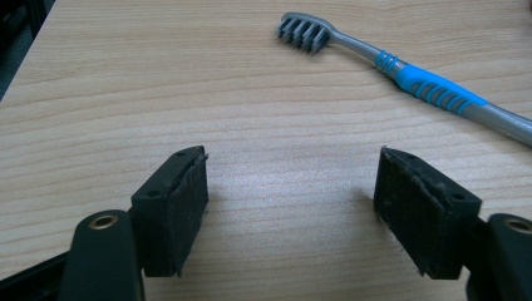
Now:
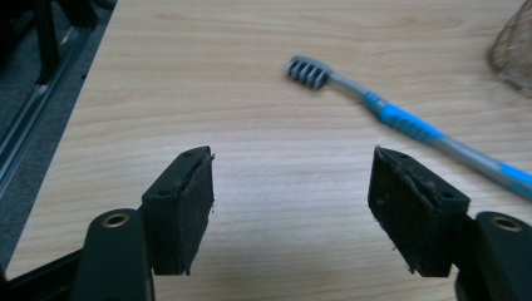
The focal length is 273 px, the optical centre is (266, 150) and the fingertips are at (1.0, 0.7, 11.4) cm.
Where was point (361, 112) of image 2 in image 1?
[373, 78]
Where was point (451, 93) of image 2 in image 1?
[487, 52]
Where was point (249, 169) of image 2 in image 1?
[227, 155]
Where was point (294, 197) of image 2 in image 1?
[287, 189]
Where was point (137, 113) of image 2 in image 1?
[89, 89]
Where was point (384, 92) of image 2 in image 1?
[402, 53]
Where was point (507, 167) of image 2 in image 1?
out of view
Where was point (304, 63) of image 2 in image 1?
[298, 20]
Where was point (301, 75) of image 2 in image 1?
[295, 35]
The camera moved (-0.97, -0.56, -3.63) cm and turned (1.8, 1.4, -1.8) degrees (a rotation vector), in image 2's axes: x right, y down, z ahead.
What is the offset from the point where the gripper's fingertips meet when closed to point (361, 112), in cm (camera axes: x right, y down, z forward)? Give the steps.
Match in image 1: (373, 78)
Lens distortion: small
With the camera's turn undone = (373, 78) rotated by (-1.8, -1.4, 1.8) degrees = (367, 91)
Shift in y = 91 - 112 = -21 px
Pixels from centre = 91 - 150 = -59 px
Depth = (focal length · move down - pixels from centre · move ahead) / shift = (273 · (-0.56) - (-59) · (-3.63)) / (-21) = (-152.88 - 214.17) / (-21) = -367.05 / (-21) = 17.5 cm
Right of the camera = (x - centre x) · depth / focal length = (361 - 266) · 17.5 / 273 = 6.1 cm
Down from the camera = (y - centre y) · depth / focal length = (112 - 150) · 17.5 / 273 = -2.4 cm
From the fingertips = (right, down, depth) - fingertips = (6.1, -2.4, 17.5) - (1.0, 0.7, 11.4) = (5.1, -3.1, 6.1) cm
Would the fingertips close on that exact spot? no
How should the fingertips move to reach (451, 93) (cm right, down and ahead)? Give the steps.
Match in image 1: (487, 52)
Lens distortion: small
With the camera's turn undone = (487, 52) rotated by (-1.8, -1.4, 1.8) degrees = (477, 70)
Shift in x = 477 - 451 = 26 px
Pixels from centre = 477 - 266 = 211 px
Depth = (focal length · move right - pixels from centre · move ahead) / shift = (273 · (-0.97) - 211 · (-3.63)) / 26 = (-264.81 - (-765.93)) / 26 = 501.12 / 26 = 19.3 cm
Right of the camera = (x - centre x) · depth / focal length = (451 - 266) · 19.3 / 273 = 13.1 cm
Down from the camera = (y - centre y) · depth / focal length = (93 - 150) · 19.3 / 273 = -4.0 cm
From the fingertips = (right, down, depth) - fingertips = (13.1, -4.0, 19.3) - (1.0, 0.7, 11.4) = (12.1, -4.7, 7.9) cm
Would the fingertips close on that exact spot? no
